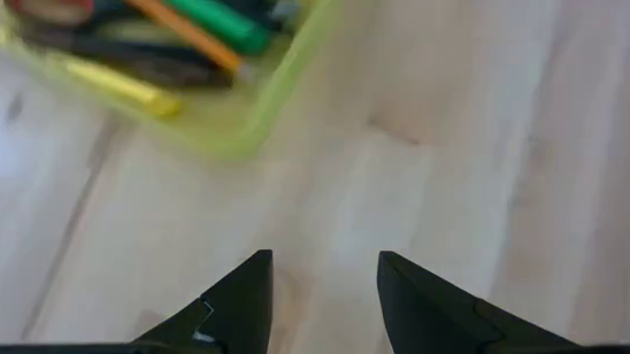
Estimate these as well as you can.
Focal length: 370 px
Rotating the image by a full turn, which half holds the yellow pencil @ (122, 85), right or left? left
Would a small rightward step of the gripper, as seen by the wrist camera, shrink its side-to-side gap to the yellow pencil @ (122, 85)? no
